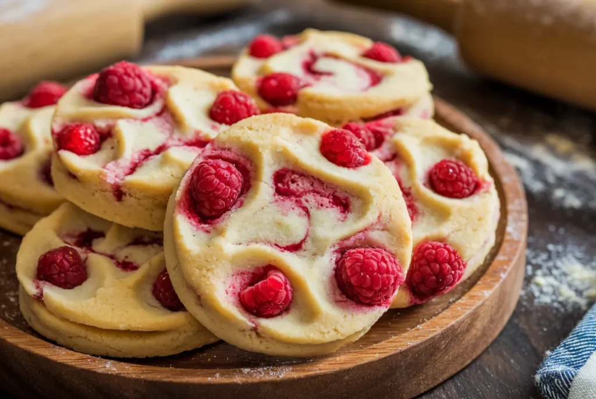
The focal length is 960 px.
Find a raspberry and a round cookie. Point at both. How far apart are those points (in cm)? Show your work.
Raspberry: pixel (369, 275), depth ≈ 27.2 cm
Round cookie: pixel (287, 236), depth ≈ 28.4 cm
Gap in the image plane ≈ 2.6 cm
Depth gap = 28.4 - 27.2 = 1.2 cm
Straight-line distance = √(gap in the image plane² + depth gap²) = √(2.6² + 1.2²) = 2.9 cm
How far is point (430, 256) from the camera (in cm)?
29.4
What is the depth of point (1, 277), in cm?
31.9
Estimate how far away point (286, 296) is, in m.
0.274
